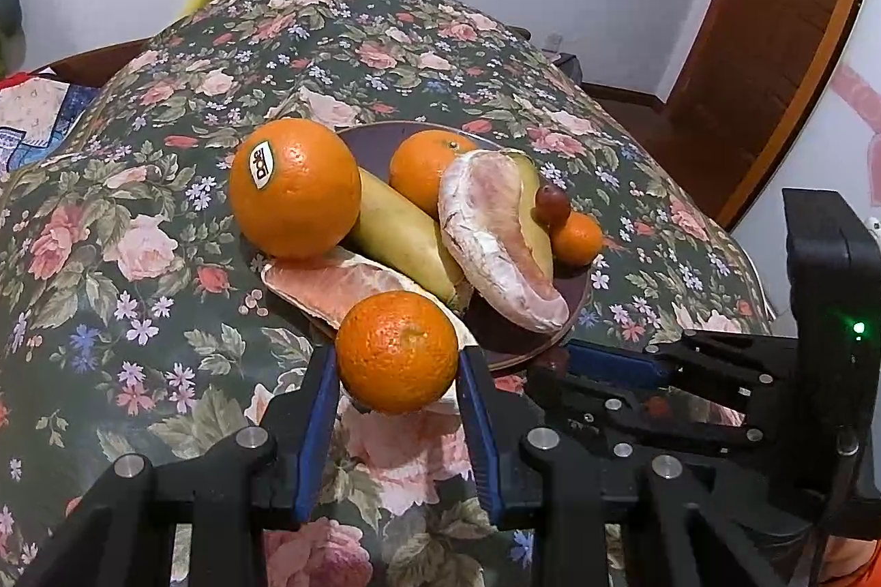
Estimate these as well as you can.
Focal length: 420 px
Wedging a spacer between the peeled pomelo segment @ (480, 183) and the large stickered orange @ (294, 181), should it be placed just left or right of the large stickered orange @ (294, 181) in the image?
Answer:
right
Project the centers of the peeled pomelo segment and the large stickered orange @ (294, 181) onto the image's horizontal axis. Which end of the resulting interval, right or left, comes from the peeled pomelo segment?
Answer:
right
